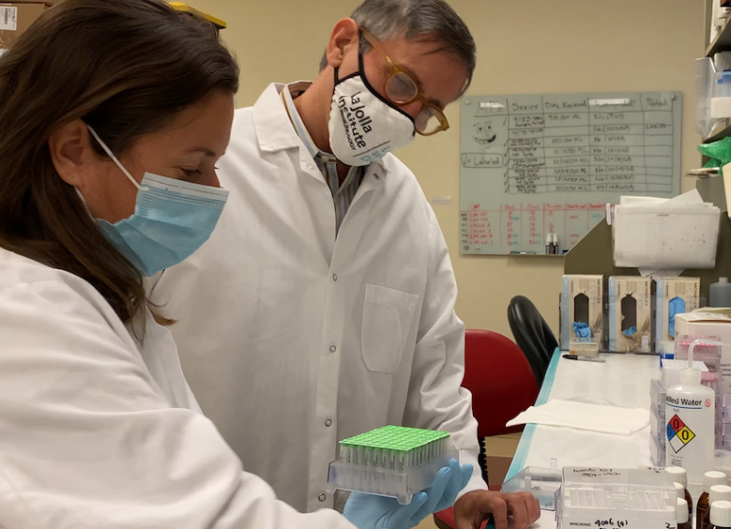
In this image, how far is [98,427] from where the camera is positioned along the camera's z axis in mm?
670

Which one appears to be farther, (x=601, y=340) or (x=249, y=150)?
(x=601, y=340)

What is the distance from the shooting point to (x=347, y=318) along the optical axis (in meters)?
1.58

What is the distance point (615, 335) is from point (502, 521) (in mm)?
1939

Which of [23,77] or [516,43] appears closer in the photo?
[23,77]

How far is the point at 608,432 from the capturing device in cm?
202

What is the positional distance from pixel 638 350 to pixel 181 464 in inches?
107

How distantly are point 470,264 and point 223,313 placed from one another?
3.88 metres

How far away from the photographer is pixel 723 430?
68.3 inches

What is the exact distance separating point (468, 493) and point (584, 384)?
4.24ft

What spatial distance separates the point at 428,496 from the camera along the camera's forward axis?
3.86 ft

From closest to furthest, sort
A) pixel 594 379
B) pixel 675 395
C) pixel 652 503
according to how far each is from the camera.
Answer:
pixel 652 503, pixel 675 395, pixel 594 379

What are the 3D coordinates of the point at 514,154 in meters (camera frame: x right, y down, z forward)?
(0.95, -0.70, 5.12)

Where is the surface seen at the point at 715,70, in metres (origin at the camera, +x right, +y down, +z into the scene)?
(1.42, -0.79, 3.25)

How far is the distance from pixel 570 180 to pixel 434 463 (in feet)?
13.5

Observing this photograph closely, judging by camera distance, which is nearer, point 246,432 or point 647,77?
point 246,432

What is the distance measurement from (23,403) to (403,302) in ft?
3.43

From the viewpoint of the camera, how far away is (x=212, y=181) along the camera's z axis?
3.20 feet

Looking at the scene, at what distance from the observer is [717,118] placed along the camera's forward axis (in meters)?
3.18

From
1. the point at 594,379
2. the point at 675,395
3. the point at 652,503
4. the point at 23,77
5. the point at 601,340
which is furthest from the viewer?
the point at 601,340

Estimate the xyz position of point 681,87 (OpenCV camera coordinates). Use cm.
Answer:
(193, -108, 488)

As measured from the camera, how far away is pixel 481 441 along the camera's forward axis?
278cm

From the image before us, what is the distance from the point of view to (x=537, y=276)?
5151mm
